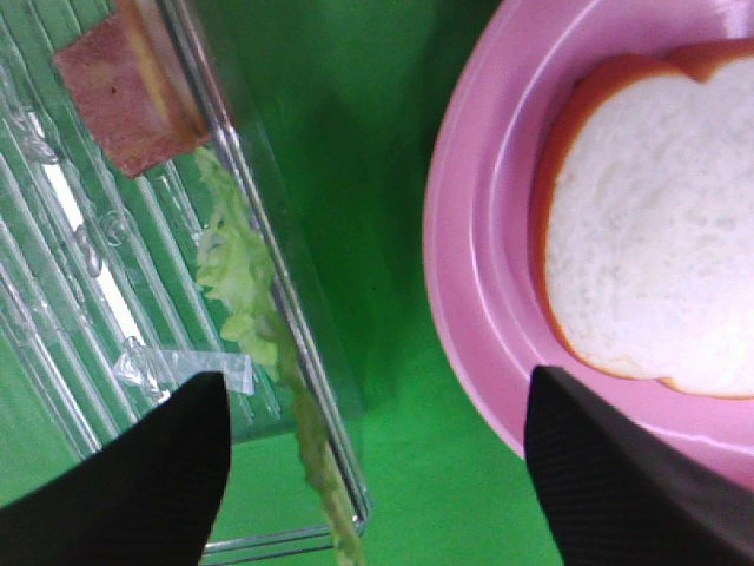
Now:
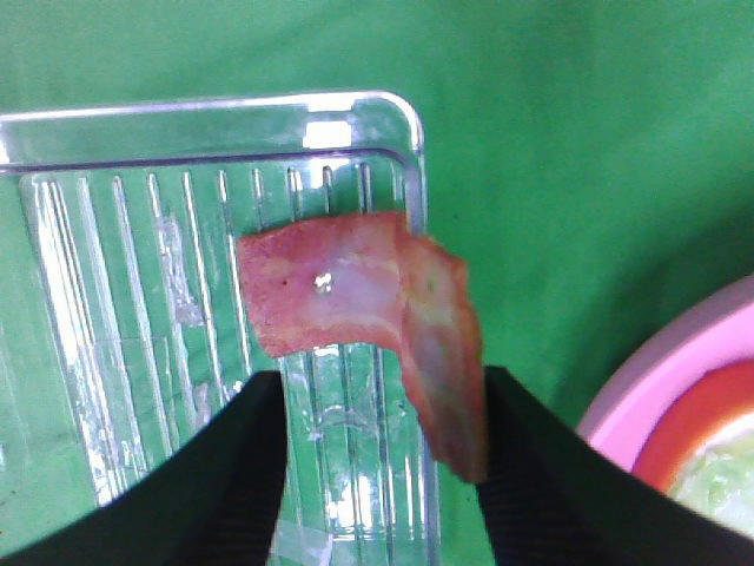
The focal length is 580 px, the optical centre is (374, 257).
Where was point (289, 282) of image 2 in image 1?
[118, 89]
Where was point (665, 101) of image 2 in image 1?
out of view
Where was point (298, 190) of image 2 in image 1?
out of view
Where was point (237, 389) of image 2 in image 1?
[115, 224]
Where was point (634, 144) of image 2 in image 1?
out of view
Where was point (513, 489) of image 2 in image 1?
on the gripper
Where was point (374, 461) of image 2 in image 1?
hidden
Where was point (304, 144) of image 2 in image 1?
out of view
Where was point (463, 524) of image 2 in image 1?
[377, 320]
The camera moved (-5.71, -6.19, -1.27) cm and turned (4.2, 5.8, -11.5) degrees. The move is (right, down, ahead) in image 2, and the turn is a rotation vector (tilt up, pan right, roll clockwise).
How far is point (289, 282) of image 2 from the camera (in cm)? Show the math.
Same point in image 1: (118, 89)
Lens distortion: small
Without the rotation = (118, 89) rotated by (-4.2, -5.8, 11.5) degrees = (88, 73)
Shift in y = 73 − 282 = -209 px
Pixels from centre = 73 − 257 = -184 px
Depth = (focal length × move down − pixels from centre × move ahead) ÷ shift = (580 × (-6.19) − (-184) × (-1.27)) ÷ (-209) = (-3590.2 − 233.68) ÷ (-209) = -3823.88 ÷ (-209) = 18.3 cm
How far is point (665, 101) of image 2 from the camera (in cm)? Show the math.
Same point in image 1: out of view, so can't triangulate
Estimated depth ≈ 16.7 cm
